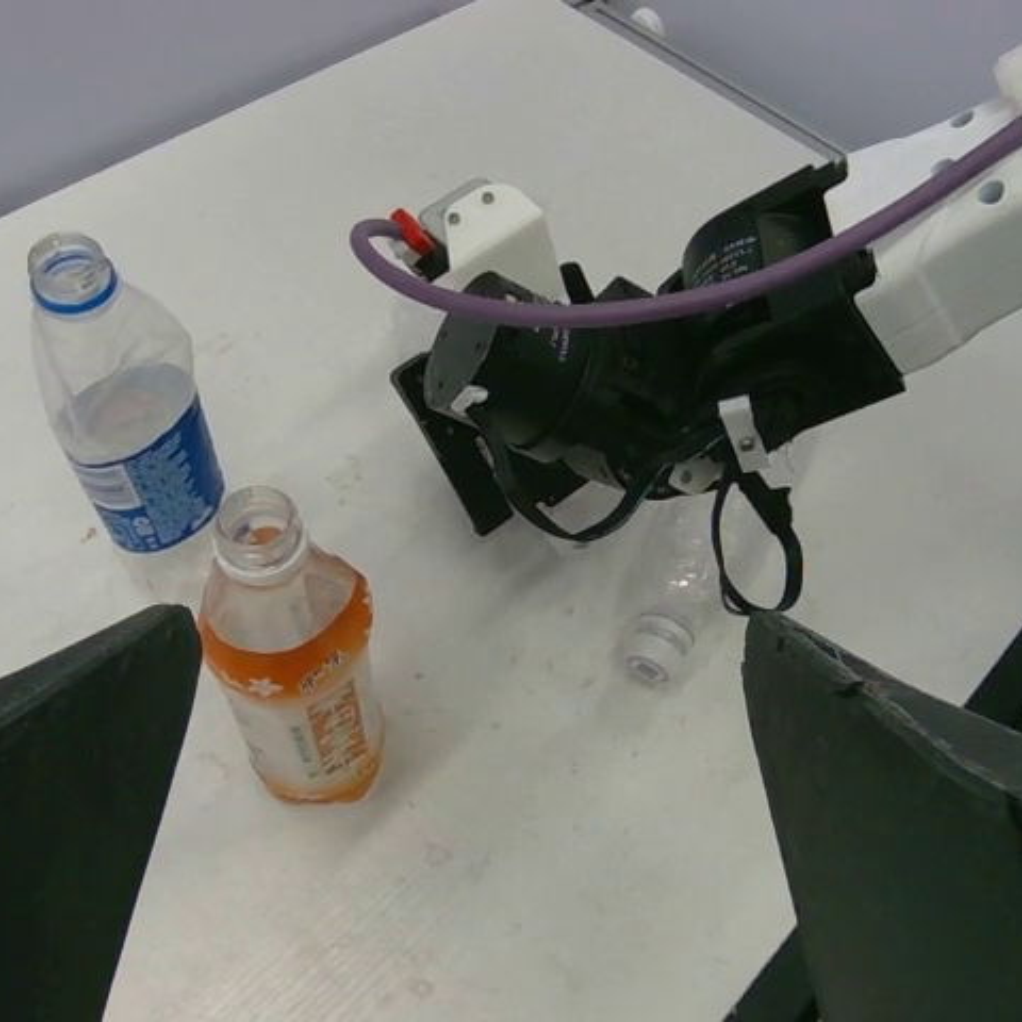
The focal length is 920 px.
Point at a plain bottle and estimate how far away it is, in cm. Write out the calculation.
Position in the image: (111, 345)
Edge pixels: (57, 434), (198, 401)
Apparent span = √((198 − 57)² + (434 − 401)²) = 145 px
Physical span ≈ 6.0 cm
Distance = focal length × physical span ÷ apparent span = 920 × 6.0 ÷ 145 = 38.1 cm
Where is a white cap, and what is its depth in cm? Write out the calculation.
Position in the image: (658, 648)
Edge pixels: (638, 681), (671, 621)
Apparent span = √((671 − 638)² + (681 − 621)²) = 68 px
Physical span ≈ 3.6 cm
Distance = focal length × physical span ÷ apparent span = 920 × 3.6 ÷ 68 = 48.7 cm
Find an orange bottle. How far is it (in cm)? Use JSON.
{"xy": [288, 601], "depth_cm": 31.0}
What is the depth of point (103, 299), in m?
0.342
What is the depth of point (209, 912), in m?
0.432
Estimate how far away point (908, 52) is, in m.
0.755
